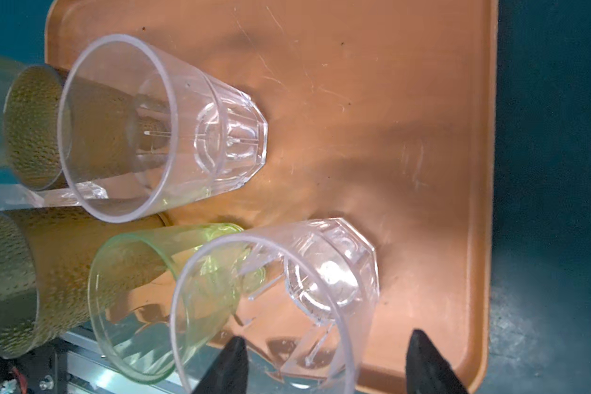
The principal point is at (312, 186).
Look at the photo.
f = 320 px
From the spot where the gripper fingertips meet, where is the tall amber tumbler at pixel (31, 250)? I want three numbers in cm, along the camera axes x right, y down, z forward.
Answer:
[-14.8, -1.1, 7.1]
